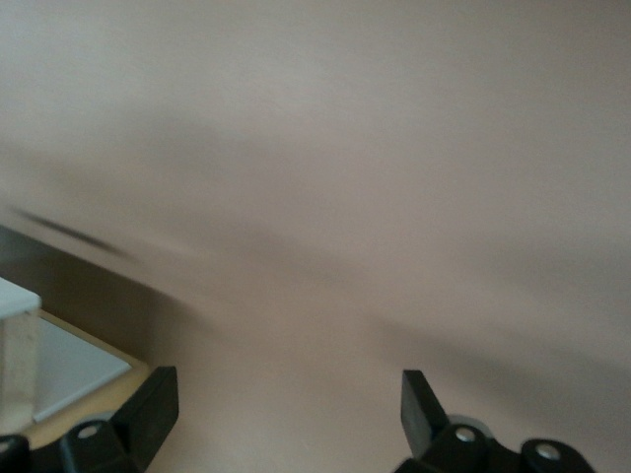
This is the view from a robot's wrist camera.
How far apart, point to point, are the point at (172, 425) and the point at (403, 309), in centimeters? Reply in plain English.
Just about 19.8 cm.

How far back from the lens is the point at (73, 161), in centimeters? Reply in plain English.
Approximately 41.4 cm.

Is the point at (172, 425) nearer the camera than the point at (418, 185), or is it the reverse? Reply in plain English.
That's the point at (172, 425).

